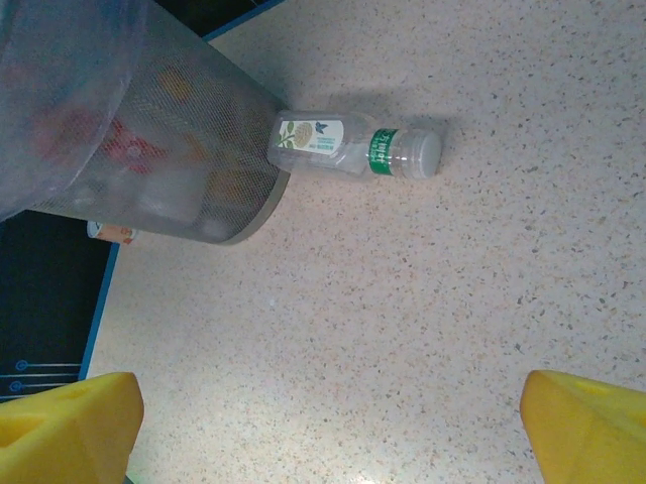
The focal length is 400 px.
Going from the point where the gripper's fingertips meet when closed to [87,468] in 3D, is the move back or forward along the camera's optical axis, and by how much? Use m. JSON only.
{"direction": "back", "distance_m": 0.019}

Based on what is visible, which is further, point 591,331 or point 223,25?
point 223,25

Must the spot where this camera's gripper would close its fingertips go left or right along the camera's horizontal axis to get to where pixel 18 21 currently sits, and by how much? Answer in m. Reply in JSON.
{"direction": "left", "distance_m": 0.197}

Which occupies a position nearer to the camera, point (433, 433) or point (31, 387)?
point (433, 433)

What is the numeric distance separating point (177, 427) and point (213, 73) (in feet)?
1.382

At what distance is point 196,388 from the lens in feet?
1.610

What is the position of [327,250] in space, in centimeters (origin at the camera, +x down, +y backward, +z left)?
(0.5, -40.0, -0.3)

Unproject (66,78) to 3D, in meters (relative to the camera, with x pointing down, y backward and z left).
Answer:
(-0.116, -0.270, 0.178)

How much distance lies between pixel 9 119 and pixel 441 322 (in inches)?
13.20

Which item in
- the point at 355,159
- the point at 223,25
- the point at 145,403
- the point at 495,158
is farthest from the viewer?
the point at 223,25

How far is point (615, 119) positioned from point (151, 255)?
0.622 m

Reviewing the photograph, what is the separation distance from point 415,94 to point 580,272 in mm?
216

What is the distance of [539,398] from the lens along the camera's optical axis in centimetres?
8.7

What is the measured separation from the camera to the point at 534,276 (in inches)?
10.67

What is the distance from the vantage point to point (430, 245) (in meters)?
0.327

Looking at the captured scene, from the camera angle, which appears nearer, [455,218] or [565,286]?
[565,286]

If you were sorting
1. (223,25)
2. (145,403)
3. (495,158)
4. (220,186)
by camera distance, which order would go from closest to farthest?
(495,158) < (220,186) < (145,403) < (223,25)

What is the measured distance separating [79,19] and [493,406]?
1.301ft

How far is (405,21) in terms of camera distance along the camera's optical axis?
401 millimetres

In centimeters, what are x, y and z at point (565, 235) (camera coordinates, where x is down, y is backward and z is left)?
(-0.7, -26.4, -16.3)

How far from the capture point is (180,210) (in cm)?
40.5

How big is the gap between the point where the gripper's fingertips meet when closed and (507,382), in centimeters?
22.1

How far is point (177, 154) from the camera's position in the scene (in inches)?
13.88

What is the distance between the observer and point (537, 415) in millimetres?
88

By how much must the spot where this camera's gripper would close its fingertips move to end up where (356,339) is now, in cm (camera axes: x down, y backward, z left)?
(4.9, -26.1, -2.8)

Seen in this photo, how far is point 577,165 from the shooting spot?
0.881 ft

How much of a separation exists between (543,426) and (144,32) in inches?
14.27
